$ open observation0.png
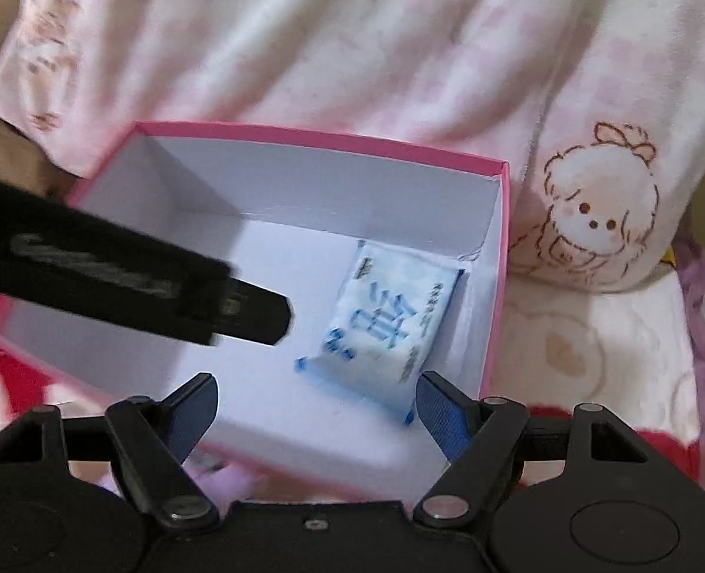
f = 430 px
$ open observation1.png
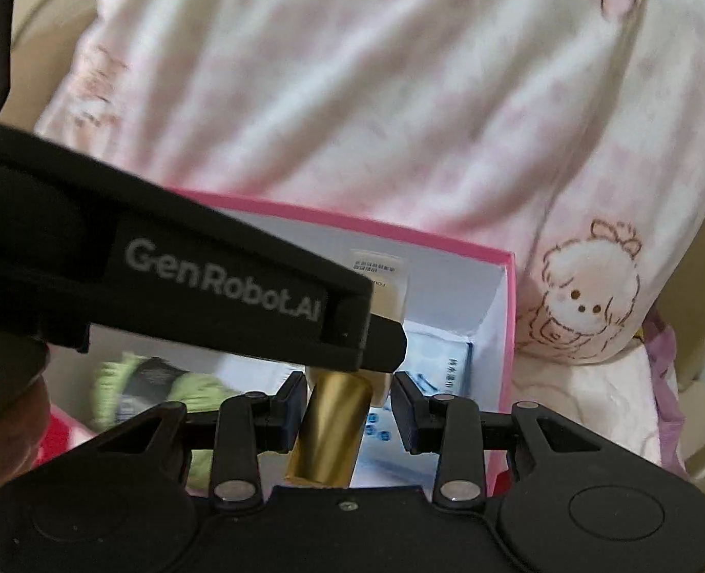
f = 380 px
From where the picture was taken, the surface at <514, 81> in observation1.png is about 209 mm away.
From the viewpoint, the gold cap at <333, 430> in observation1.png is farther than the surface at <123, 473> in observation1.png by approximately 62 mm.
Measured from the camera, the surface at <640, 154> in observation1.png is 200 mm away.
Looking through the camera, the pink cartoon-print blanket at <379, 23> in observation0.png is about 243 mm away.
